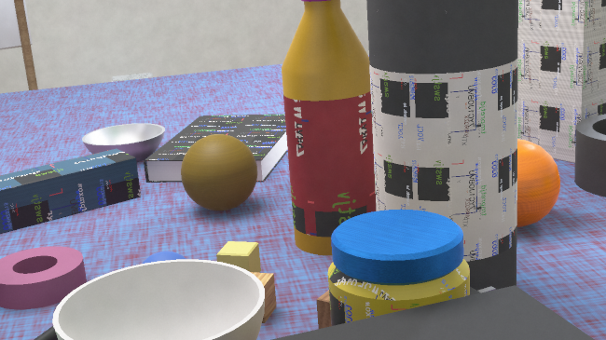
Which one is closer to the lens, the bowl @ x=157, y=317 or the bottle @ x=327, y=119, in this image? the bowl
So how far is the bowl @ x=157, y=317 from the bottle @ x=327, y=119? 7.4 inches
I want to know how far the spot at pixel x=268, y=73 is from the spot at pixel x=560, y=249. 30.8 inches
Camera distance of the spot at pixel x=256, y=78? 51.9 inches
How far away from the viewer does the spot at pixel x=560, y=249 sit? 25.1 inches
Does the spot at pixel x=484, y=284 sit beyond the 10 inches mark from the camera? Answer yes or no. yes
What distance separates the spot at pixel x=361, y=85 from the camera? 24.5 inches
